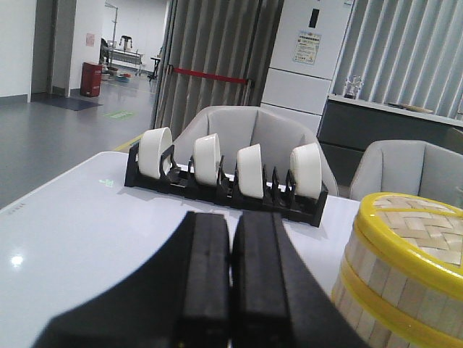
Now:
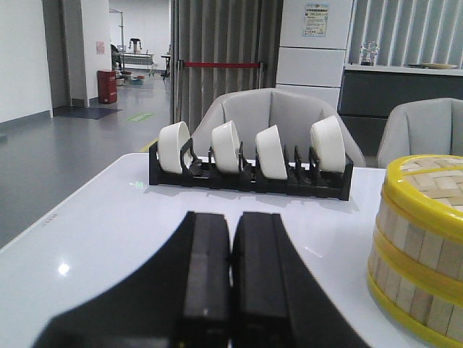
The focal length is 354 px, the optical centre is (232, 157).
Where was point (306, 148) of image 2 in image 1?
[284, 171]
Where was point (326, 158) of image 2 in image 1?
[303, 183]
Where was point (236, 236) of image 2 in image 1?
on the gripper
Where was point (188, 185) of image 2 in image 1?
[164, 191]
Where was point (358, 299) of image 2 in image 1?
hidden
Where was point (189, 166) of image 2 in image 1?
[167, 172]
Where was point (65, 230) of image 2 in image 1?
[31, 222]
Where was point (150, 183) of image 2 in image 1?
[126, 185]
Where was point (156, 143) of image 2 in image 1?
[137, 144]
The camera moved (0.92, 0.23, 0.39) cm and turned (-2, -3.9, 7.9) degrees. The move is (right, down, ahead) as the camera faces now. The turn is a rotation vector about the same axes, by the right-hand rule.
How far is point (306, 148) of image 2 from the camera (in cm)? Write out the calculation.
In image 1: (284, 171)
Lens distortion: small
Without the rotation = (284, 171) rotated by (2, 3.9, -7.9) degrees = (309, 150)
Disparity in x = 309 - 306 = 3 px, too small to triangulate
Estimated depth ≈ 103.2 cm
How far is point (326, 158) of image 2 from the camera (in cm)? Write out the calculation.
In image 1: (303, 183)
Lens distortion: small
Without the rotation = (303, 183) rotated by (2, 3.9, -7.9) degrees = (330, 159)
Disparity in x = 330 - 326 = 4 px, too small to triangulate
Estimated depth ≈ 68.5 cm
